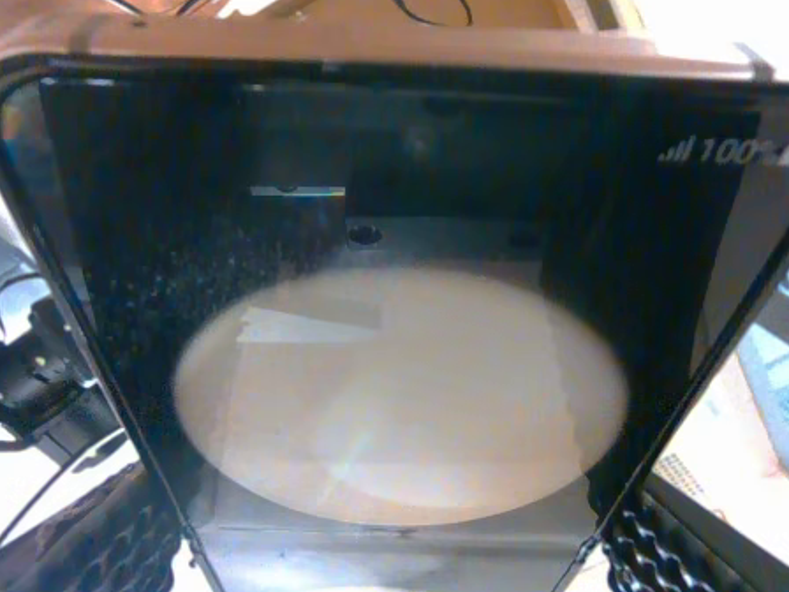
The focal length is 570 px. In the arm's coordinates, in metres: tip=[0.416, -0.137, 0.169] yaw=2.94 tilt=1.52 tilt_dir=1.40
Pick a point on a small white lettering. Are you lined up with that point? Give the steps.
Small white lettering: at (728, 150)
Spot straight below the gripper: (396, 490)
Error right in the image: about 0.058 m
Error up in the image: about 0.022 m
Image right, in the arm's axes = (cos(yaw), sin(yaw)) = (cos(2.94), sin(2.94)) = (-0.980, 0.200)
Image up, in the arm's axes = (-sin(yaw), cos(yaw)) = (-0.200, -0.980)
Move = error right * image right + error up * image up = 0.058 * (-0.980, 0.200) + 0.022 * (-0.200, -0.980) = (-0.061, -0.010) m
Target = tip + move = (0.416, -0.137) + (-0.061, -0.010) = (0.355, -0.147) m
Length of the move = sqrt((-0.061)^2 + (-0.010)^2) = 0.062 m
Lined up (within 0.02 m)? 0.062 >= 0.02, so no
